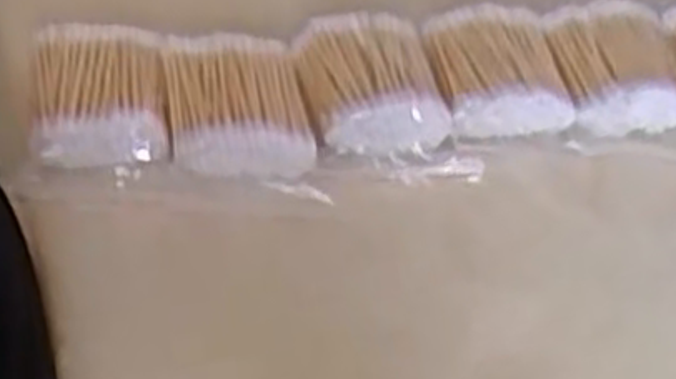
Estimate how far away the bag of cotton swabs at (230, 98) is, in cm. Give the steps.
Endpoints: (167, 109), (307, 109)
Real size ≈ 6.5 cm
Size in the image = 307 − 167 = 140 px
Focal length ≈ 1160 px
Depth = focal length × real size ÷ size in the image = 1160 × 6.5 ÷ 140 = 53.9 cm
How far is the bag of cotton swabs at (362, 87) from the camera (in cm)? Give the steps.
Endpoints: (301, 89), (439, 90)
Real size ≈ 6.5 cm
Size in the image = √((439 − 301)² + (90 − 89)²) = 138 px
Depth = focal length × real size ÷ size in the image = 1160 × 6.5 ÷ 138 = 54.6 cm
